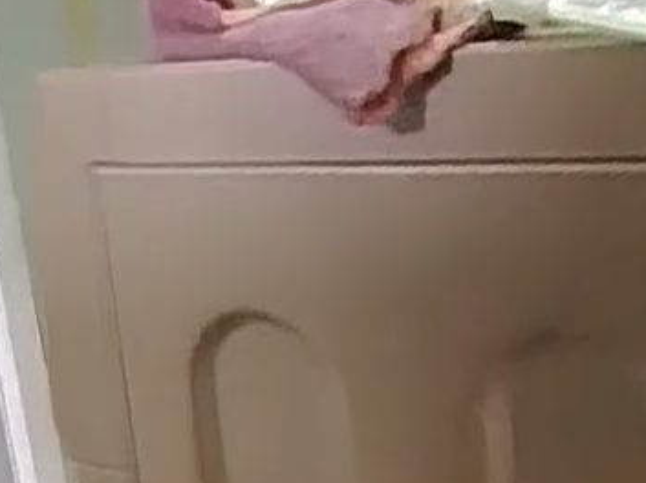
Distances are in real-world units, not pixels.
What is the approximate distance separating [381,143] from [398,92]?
17mm

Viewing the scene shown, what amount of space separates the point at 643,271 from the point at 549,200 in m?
0.03

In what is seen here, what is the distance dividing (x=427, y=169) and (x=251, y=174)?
0.190 feet

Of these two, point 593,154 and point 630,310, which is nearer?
point 593,154

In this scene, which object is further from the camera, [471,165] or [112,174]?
[112,174]

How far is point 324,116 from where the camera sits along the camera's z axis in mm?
318

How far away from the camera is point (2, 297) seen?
2.08 meters

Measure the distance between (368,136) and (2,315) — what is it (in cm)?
195.2

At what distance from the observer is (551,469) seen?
0.41 metres

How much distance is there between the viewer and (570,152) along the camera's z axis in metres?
0.30

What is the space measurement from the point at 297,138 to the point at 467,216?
5.3 centimetres

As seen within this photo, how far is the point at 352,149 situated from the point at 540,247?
0.202 ft

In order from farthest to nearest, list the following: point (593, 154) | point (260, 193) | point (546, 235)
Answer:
1. point (260, 193)
2. point (546, 235)
3. point (593, 154)

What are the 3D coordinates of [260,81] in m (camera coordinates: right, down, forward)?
(-0.018, -0.047, 0.354)

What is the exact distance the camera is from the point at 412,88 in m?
0.31

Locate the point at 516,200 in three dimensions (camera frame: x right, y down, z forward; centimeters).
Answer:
(5.2, -1.1, 32.4)

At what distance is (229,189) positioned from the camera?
371 mm

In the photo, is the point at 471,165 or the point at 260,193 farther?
the point at 260,193

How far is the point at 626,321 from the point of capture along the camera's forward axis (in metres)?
0.34

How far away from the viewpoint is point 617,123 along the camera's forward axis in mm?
288

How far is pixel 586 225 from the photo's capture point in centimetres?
32.1

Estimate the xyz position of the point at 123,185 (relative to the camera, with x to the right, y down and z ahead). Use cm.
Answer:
(-6.5, -1.8, 38.8)

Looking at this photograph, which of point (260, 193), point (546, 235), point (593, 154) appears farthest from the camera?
point (260, 193)
